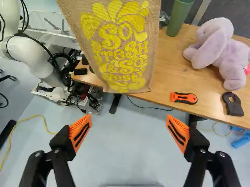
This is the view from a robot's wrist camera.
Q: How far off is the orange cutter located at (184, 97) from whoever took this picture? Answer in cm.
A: 39.8
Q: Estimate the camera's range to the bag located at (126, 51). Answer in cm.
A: 25.4
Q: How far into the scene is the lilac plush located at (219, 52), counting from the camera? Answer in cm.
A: 36.3
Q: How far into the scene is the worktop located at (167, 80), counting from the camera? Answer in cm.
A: 45.1
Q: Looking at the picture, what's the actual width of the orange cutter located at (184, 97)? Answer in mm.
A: 42
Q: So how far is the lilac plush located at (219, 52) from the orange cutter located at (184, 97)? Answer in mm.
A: 224
